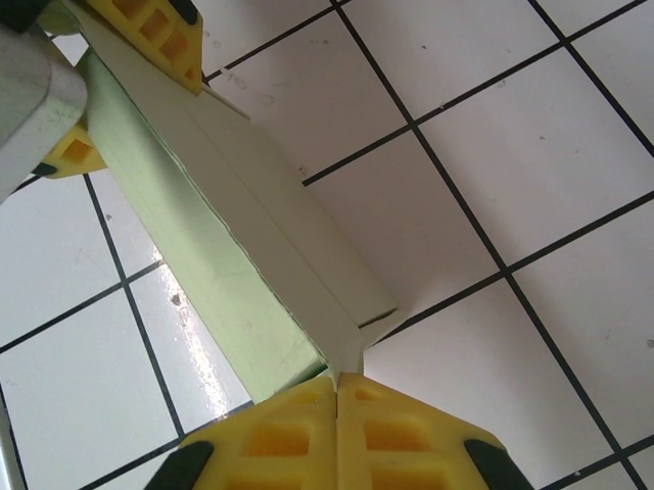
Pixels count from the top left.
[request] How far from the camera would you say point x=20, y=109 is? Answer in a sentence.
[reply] From where the picture was taken, point x=20, y=109 is about 7.5 cm away.
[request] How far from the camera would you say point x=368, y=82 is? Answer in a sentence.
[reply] From where the picture was taken, point x=368, y=82 is about 24.9 cm away.
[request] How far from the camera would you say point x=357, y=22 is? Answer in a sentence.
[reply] From where the picture was taken, point x=357, y=22 is about 25.8 cm away.
